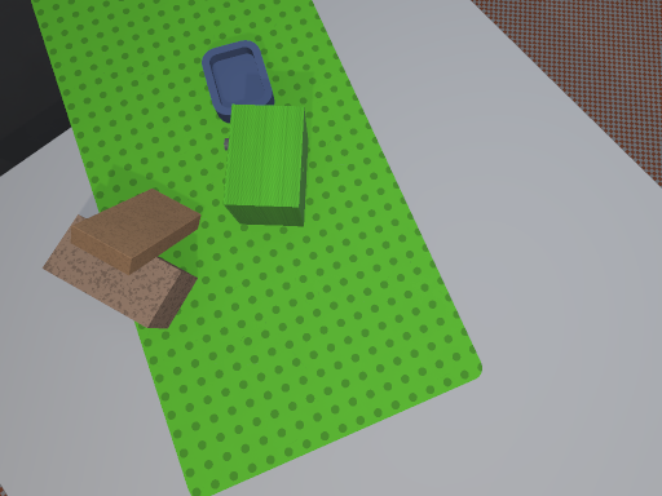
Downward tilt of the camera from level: 79 degrees
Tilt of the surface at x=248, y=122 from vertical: 90 degrees
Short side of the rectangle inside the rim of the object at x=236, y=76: 1.9 in
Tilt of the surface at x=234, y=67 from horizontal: 0 degrees
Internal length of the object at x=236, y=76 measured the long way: 2.6 in
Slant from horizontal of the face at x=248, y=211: 89 degrees
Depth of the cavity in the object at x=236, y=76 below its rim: 0.5 in
